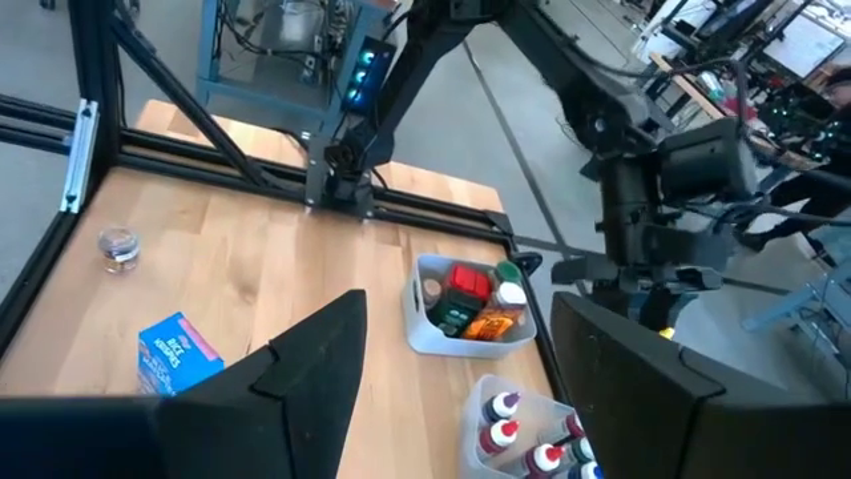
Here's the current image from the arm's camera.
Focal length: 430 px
**Question:** how far left right up down to get on the box @ <178, 359>
Give it in meters. Answer in JSON. Use signs: + is right and down.
**Answer:** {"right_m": -0.236, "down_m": 0.189}

**Question:** how far ahead of the gripper tips is the box @ <178, 359> along its axis
Give it in meters. Answer in JSON.
**Answer:** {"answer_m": 0.233}

